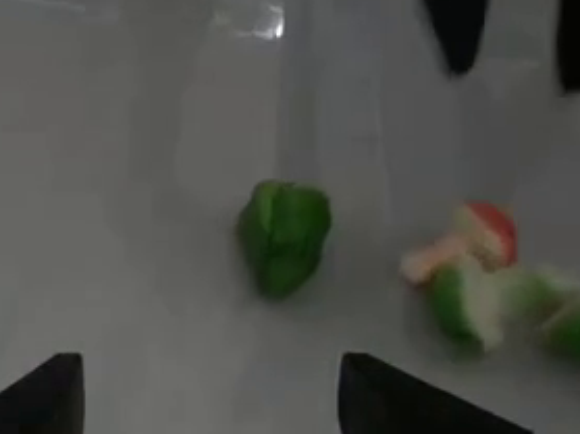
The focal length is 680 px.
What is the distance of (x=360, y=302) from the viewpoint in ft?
0.754

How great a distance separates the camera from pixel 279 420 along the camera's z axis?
19.6 centimetres

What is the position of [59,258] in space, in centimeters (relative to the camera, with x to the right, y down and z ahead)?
(-7.8, 1.4, 21.8)

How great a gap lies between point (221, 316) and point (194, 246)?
3.0cm

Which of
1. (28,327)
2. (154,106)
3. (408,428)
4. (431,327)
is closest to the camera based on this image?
(408,428)

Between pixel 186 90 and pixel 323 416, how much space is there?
0.501 feet

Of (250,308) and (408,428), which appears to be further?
(250,308)

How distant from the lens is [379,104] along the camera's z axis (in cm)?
30.8

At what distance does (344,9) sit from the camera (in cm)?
36.2

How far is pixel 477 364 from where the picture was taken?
22.1cm

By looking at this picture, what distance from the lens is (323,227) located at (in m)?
0.219

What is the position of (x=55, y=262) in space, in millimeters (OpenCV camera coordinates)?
(-79, 15, 217)

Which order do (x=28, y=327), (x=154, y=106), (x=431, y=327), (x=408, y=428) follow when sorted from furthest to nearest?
(x=154, y=106)
(x=431, y=327)
(x=28, y=327)
(x=408, y=428)

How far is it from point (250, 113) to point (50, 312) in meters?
0.125

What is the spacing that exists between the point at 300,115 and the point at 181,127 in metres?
0.052

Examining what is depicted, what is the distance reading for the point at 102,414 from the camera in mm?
182

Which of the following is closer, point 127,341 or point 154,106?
point 127,341

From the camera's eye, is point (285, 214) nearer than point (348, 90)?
Yes

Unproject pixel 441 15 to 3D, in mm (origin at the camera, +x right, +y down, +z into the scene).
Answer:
(45, -62, 227)

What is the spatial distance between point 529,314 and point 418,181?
0.070 metres

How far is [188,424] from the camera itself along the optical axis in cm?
18.8

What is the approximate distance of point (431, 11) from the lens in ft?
0.747

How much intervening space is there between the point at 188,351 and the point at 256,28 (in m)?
0.184
